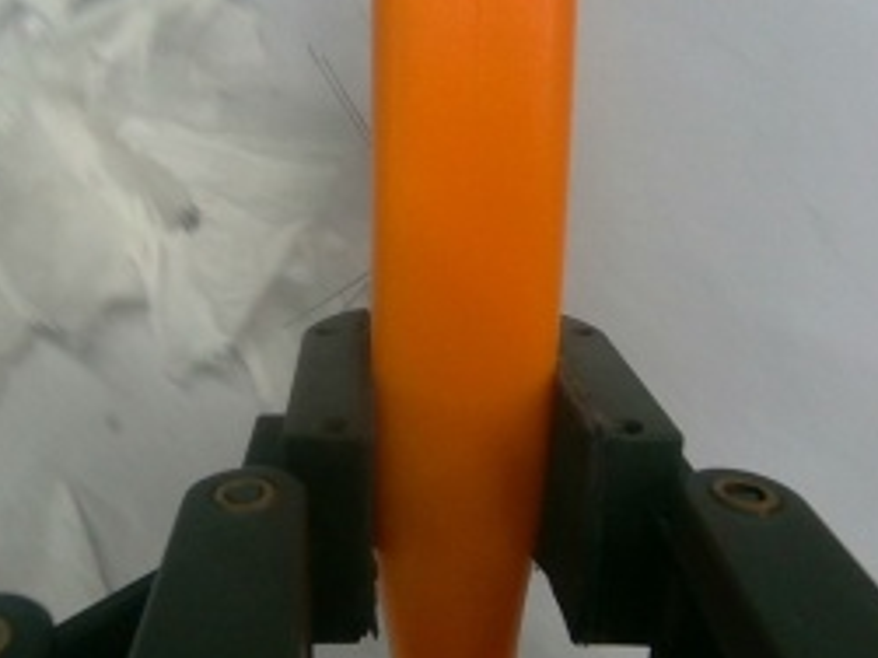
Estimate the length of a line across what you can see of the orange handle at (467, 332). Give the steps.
Real size: about 2.1 cm
Endpoints: (372, 331), (557, 333)
Size in the image = sqrt((557 - 372)^2 + (333 - 331)^2) = 185 px
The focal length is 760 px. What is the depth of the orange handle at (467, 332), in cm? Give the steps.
Distance from the camera = focal length * real size / size in the image = 760 * 2.1 / 185 = 8.6 cm
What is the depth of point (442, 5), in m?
0.08
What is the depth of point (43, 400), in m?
0.17
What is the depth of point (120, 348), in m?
0.17
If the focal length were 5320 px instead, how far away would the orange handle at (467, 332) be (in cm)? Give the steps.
Distance from the camera = focal length * real size / size in the image = 5320 * 2.1 / 185 = 60.4 cm
